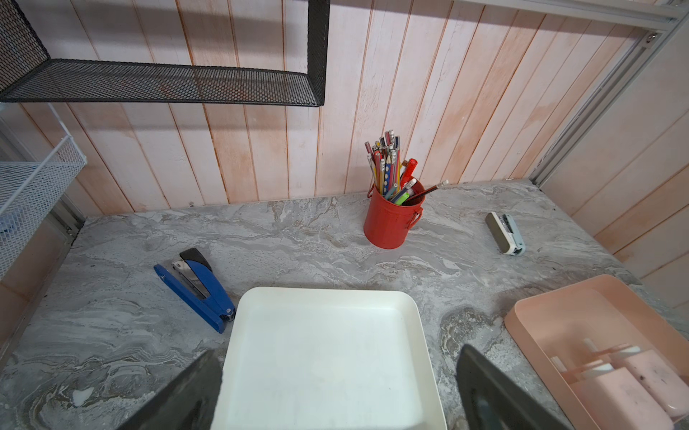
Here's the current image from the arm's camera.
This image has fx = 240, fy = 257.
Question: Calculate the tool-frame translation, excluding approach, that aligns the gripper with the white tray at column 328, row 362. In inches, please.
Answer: left: 0.5 in, down: 9.1 in

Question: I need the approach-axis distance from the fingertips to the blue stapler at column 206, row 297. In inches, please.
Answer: approx. 8.3 in

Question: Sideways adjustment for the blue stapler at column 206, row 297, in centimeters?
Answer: left: 19.7 cm

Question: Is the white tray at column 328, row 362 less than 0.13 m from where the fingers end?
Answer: no

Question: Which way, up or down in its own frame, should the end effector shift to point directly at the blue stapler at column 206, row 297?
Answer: down

